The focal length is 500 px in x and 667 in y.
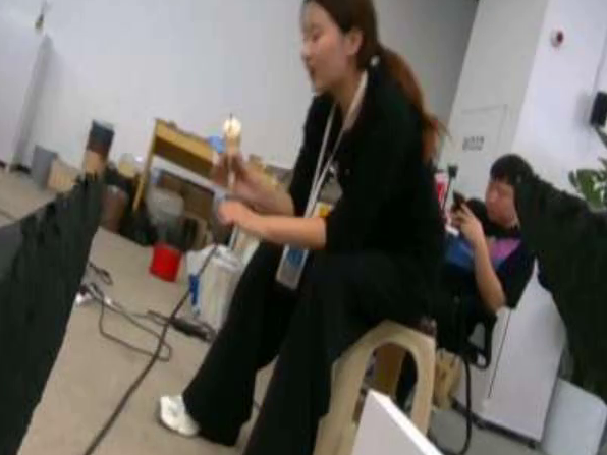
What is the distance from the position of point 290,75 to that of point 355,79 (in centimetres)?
413.4

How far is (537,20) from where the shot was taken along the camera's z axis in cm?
407.1

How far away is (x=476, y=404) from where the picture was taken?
3.496m

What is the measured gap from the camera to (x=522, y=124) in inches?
156.29

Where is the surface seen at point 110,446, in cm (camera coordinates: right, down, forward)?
(-48.0, 40.7, 121.7)

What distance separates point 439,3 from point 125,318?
5054 millimetres

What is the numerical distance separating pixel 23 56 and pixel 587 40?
489.5 centimetres

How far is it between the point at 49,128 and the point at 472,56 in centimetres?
415.7

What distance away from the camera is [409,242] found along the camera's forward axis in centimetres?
142.2

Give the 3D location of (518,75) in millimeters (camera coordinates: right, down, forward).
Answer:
(1742, -932, 4106)

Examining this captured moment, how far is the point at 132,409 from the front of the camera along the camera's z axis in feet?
4.708

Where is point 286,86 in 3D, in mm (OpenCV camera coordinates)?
(-191, -1180, 5426)

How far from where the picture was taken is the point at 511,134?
157.82 inches

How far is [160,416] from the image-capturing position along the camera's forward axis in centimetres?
147.2

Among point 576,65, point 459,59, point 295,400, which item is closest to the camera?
point 295,400

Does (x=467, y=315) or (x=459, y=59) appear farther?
(x=459, y=59)

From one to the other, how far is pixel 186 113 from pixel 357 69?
158.03 inches

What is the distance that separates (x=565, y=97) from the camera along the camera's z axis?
160.45 inches

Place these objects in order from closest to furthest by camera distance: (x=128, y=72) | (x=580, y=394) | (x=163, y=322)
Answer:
1. (x=163, y=322)
2. (x=580, y=394)
3. (x=128, y=72)

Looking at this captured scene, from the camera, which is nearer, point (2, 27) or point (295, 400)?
point (295, 400)

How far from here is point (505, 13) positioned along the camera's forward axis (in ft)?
14.666

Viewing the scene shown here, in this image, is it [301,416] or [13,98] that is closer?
[301,416]

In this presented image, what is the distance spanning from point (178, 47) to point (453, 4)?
3.298 metres
